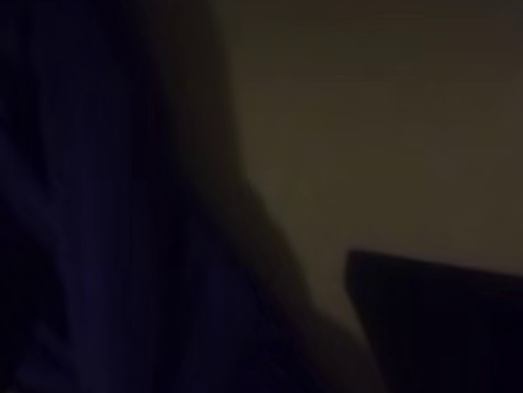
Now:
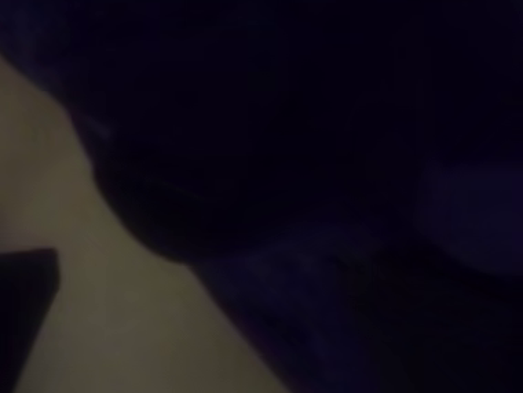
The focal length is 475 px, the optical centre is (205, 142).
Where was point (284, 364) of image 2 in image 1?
out of view
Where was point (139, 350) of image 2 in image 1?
out of view
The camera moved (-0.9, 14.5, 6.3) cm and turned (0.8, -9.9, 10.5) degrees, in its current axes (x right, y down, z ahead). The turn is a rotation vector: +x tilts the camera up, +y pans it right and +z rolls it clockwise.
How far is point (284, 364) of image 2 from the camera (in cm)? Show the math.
Match in image 1: out of view, so can't triangulate
Estimated depth ≈ 16.5 cm
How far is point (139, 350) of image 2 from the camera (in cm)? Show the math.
Match in image 1: out of view, so can't triangulate
Estimated depth ≈ 21.0 cm
